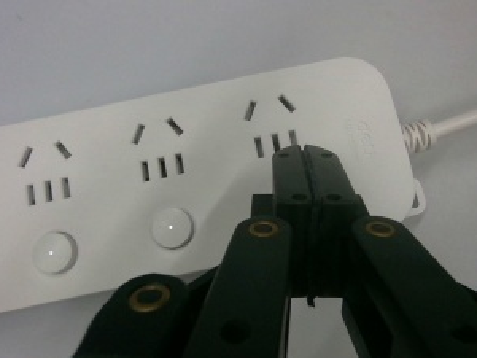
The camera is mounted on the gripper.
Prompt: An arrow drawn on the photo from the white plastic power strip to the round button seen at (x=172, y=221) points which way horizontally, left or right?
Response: Right.

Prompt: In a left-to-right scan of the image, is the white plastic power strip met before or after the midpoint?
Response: Before.

